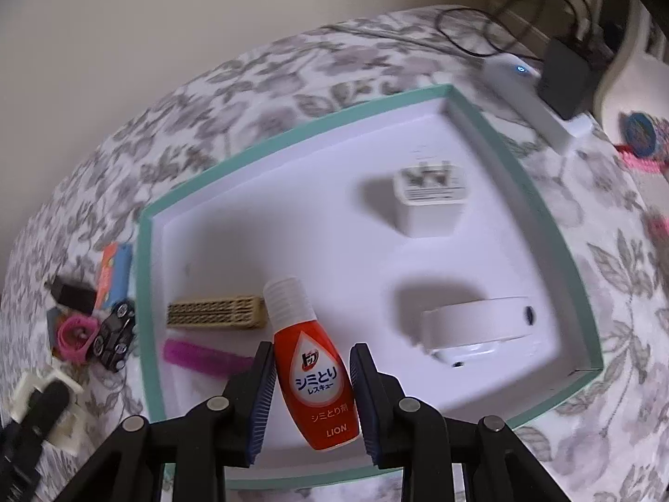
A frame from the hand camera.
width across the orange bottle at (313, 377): 1.0 inches
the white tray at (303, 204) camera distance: 8.1 inches
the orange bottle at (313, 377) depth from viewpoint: 4.0 inches
